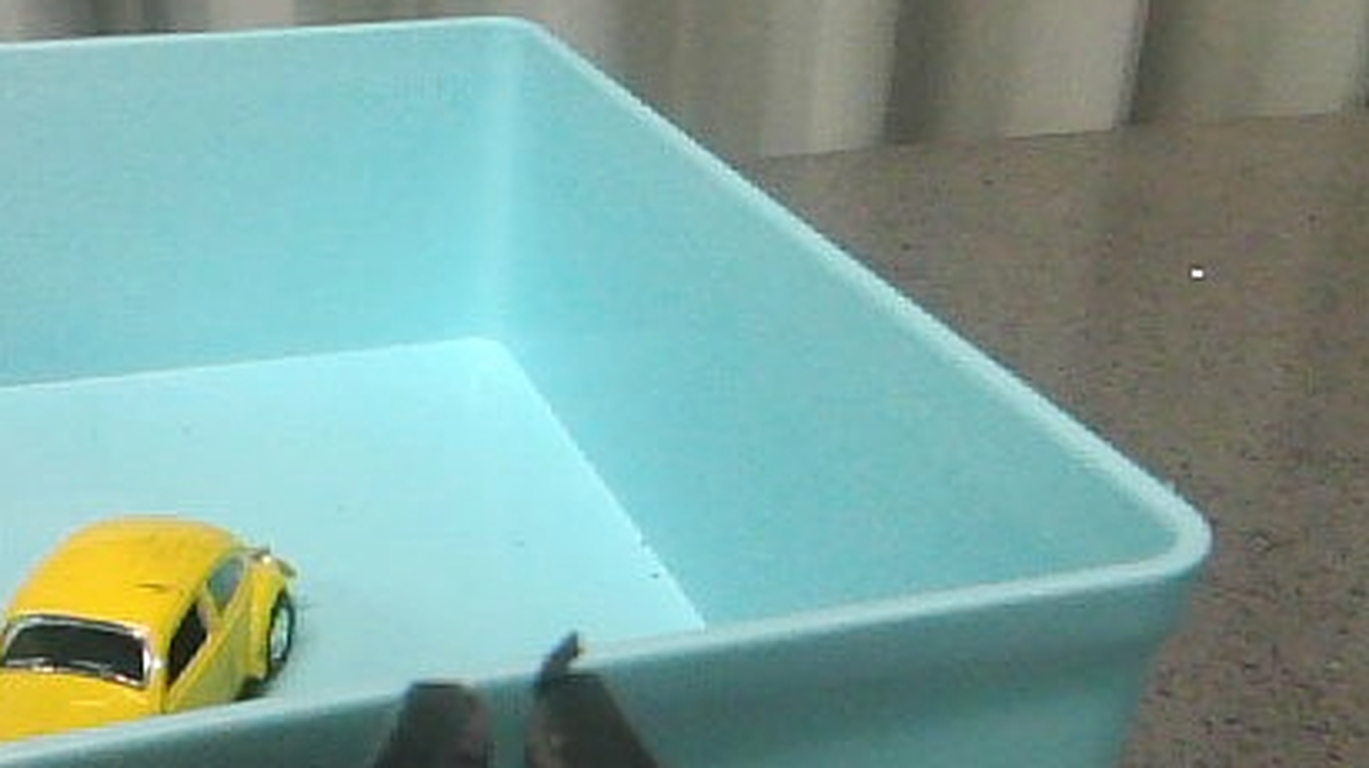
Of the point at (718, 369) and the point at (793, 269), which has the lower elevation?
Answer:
It's the point at (718, 369).
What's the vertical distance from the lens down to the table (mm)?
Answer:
It's 212 mm up.
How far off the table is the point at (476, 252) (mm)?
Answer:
It's 36 mm up.
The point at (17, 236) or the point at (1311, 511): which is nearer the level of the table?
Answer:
The point at (1311, 511) is lower.
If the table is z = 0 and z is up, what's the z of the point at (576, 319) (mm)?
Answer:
Its height is 39 mm.
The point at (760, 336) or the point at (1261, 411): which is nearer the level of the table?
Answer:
It's the point at (1261, 411).
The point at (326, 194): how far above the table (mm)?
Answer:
It's 57 mm up.
